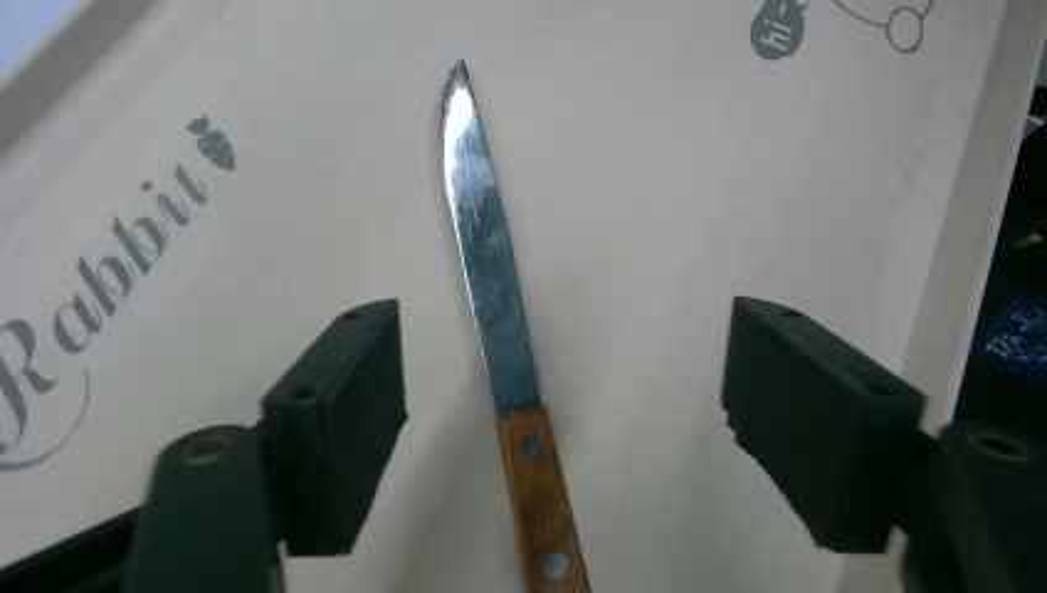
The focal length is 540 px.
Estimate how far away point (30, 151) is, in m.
0.148
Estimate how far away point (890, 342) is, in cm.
16.2
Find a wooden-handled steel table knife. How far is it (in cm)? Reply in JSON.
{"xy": [551, 549], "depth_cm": 12.9}
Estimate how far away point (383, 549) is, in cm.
13.2
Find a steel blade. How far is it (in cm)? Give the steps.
Pixel: (485, 248)
Endpoints: (457, 243), (507, 232)
Span in pixels = √((507 − 457)² + (243 − 232)²) = 51 px
Physical span ≈ 1.5 cm
Depth = focal length × physical span / span in pixels = 540 × 1.5 / 51 = 15.9 cm
